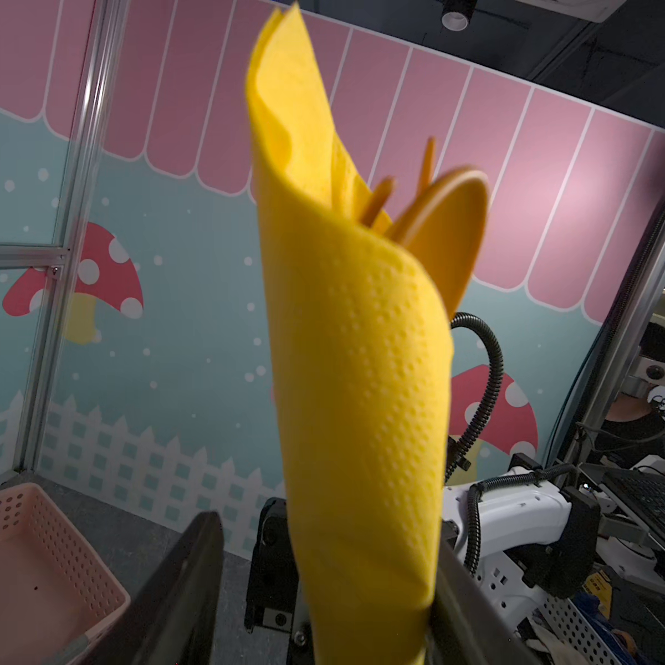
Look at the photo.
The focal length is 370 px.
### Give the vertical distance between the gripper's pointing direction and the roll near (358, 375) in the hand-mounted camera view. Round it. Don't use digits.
up five centimetres

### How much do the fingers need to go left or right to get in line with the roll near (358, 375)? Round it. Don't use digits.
right one centimetre

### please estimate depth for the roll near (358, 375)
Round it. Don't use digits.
six centimetres

